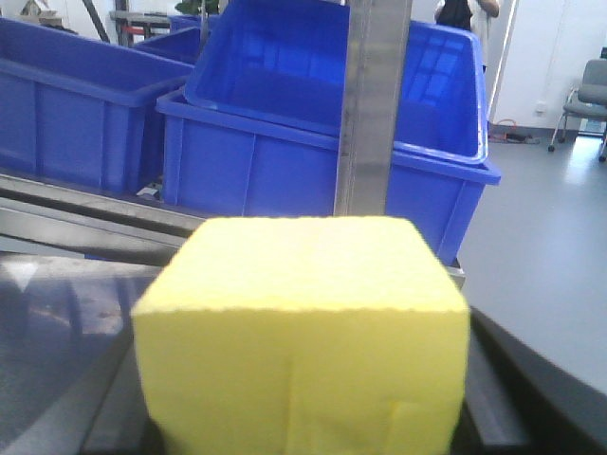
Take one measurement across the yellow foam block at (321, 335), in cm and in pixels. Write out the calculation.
Physical size ≈ 5.3 cm
Opposite edges: (134, 335), (469, 335)
Apparent size = 469 - 134 = 335 px
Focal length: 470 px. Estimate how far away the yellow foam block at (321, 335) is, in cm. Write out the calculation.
Depth = focal length × physical size / apparent size = 470 × 5.3 / 335 = 7.4 cm
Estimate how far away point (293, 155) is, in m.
0.635
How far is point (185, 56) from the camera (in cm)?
111.2
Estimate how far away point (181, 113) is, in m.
0.626
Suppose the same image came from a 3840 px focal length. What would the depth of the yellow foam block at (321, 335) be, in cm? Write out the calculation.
Depth = focal length × physical size / apparent size = 3840 × 5.3 / 335 = 60.8 cm
